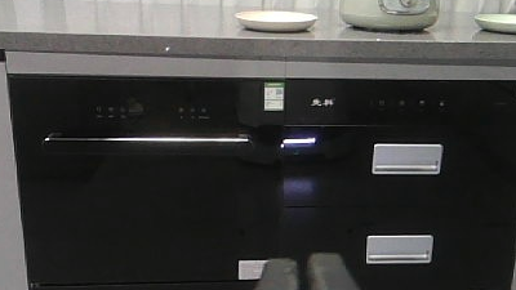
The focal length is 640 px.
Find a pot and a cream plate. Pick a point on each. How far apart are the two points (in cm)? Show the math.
Pot: at (382, 1), depth ≈ 145.1 cm
Cream plate: at (261, 18), depth ≈ 155.2 cm
Difference in the image plane ≈ 28.3 cm
Depth difference = 155.2 − 145.1 = 10.1 cm
Total distance = √(difference in the image plane² + depth difference²) = √(28.3² + 10.1²) = 30.0 cm
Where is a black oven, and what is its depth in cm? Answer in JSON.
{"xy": [164, 186], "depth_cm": 143.5}
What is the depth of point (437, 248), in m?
1.57
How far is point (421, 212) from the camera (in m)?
1.53
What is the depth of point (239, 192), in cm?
146.3
